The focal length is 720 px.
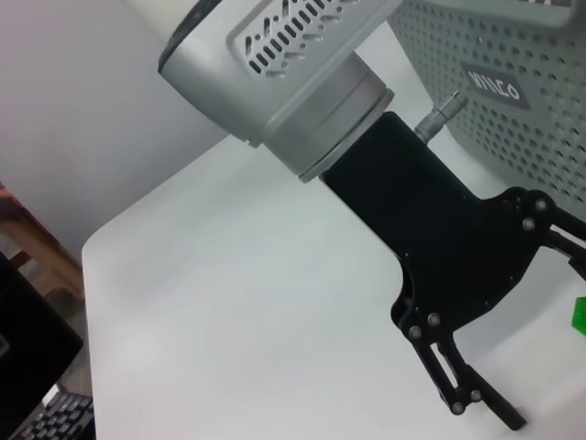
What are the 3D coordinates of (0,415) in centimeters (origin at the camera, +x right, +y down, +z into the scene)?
(-30.6, 20.5, 78.4)

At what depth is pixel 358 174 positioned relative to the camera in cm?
28.4

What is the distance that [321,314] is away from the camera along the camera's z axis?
0.474 meters

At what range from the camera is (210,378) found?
0.488m

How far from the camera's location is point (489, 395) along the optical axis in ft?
1.032

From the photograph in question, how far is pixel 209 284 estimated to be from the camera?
58.1 cm

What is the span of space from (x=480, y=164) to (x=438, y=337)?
226 mm

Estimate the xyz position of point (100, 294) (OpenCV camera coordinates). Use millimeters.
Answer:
(-176, 68, 676)

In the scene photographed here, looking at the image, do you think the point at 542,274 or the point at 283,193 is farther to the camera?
the point at 283,193

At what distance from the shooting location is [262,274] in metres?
0.550

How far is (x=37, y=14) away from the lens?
75.2 centimetres

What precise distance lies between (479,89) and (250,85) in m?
0.183

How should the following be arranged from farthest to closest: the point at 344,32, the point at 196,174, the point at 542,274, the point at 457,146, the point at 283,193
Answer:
the point at 196,174
the point at 283,193
the point at 457,146
the point at 542,274
the point at 344,32

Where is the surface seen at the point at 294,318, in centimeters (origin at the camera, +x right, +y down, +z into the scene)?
(0.1, 6.6, 48.7)

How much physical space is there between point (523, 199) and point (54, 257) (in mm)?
2305

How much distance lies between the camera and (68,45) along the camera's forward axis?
30.47 inches

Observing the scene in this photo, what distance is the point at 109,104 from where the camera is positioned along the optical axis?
0.813 metres

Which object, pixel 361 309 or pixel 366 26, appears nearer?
pixel 366 26

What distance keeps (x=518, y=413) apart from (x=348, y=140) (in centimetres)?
15.9

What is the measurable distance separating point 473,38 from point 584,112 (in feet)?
0.227

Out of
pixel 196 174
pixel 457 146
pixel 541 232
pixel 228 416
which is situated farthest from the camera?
pixel 196 174

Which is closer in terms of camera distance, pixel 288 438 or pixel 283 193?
pixel 288 438
